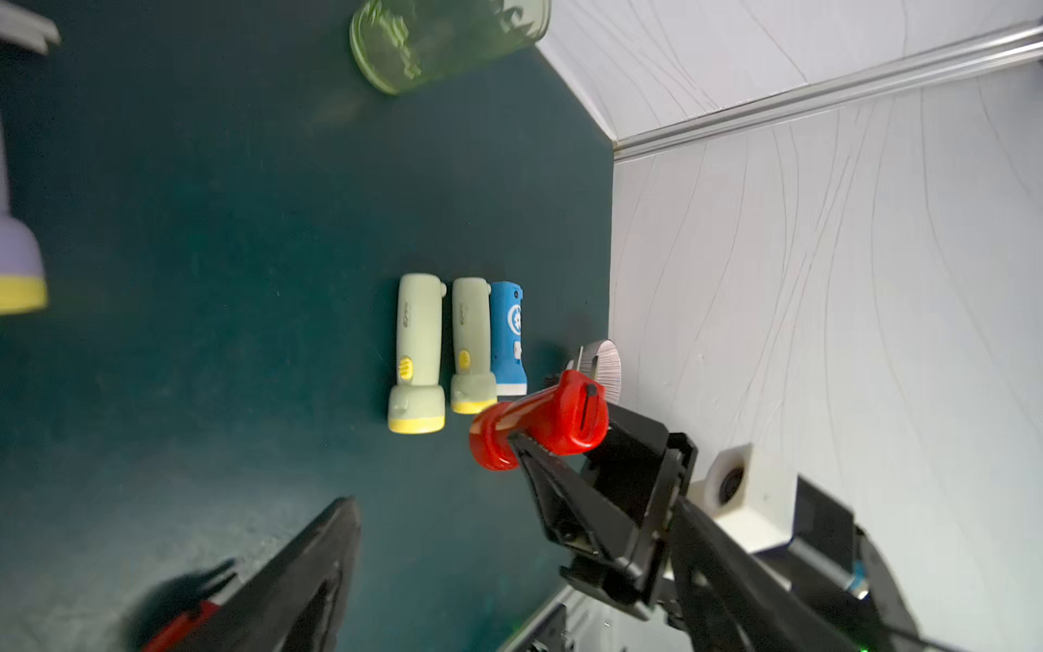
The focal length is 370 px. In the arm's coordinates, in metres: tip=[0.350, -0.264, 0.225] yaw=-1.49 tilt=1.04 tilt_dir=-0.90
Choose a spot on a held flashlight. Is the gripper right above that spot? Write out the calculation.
Held flashlight: pixel (541, 420)
Going straight down, the gripper lands at: (226, 412)
Error right in the picture ≈ 0.093 m
Error up in the picture ≈ -0.001 m
Picture right, in the arm's axes = (cos(yaw), sin(yaw)) = (cos(-1.49), sin(-1.49)) = (0.081, -0.997)
Picture up, in the arm's axes = (-sin(yaw), cos(yaw)) = (0.997, 0.081)
Move = error right * picture right + error up * picture up = 0.093 * (0.081, -0.997) + (-0.001) * (0.997, 0.081) = (0.007, -0.093) m
Target = tip + move = (0.350, -0.264) + (0.007, -0.093) = (0.357, -0.357) m
Distance to move = sqrt(0.007^2 + (-0.093)^2) = 0.093 m
Lined up (within 0.02 m)? 0.093 >= 0.02, so no
